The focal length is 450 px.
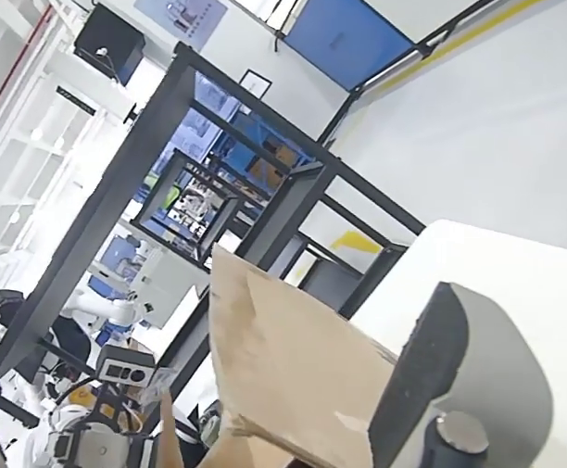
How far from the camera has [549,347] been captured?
414 mm

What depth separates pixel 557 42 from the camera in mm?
2126

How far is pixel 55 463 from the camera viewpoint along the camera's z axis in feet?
1.73

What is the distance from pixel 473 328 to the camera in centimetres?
9.0

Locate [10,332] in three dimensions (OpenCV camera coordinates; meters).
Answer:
(-0.509, 0.190, 0.769)

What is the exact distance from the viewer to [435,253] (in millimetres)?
663

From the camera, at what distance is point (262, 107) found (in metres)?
0.82

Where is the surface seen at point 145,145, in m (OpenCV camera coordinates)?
(-0.279, -0.168, 0.893)

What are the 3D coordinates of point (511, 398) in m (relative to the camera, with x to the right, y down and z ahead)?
(0.040, 0.030, 0.084)

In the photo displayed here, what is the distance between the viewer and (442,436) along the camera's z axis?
0.251 ft

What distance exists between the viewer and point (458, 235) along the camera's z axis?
64.3 centimetres

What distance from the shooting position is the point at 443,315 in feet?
0.32
